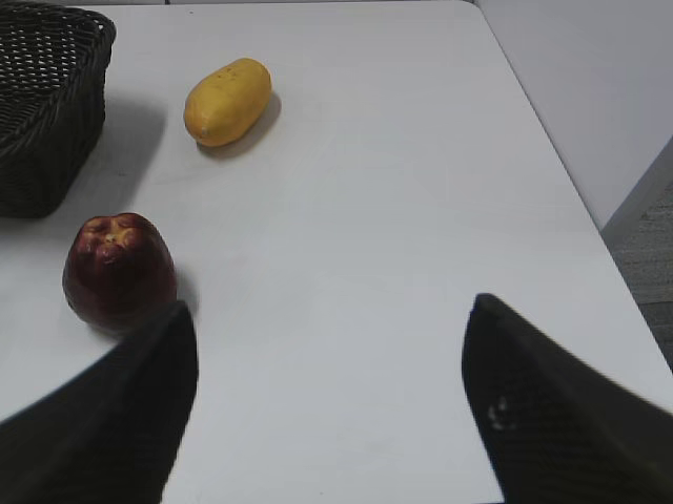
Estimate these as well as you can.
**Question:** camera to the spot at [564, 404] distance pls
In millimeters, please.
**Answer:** 78 millimeters

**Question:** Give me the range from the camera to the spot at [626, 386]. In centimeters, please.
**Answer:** 34.5 centimeters

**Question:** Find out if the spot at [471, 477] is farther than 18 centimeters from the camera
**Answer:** yes

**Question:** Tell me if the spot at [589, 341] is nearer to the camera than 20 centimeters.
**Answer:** no

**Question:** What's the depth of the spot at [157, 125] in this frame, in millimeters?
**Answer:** 476 millimeters

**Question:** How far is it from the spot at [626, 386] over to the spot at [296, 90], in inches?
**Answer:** 14.8 inches

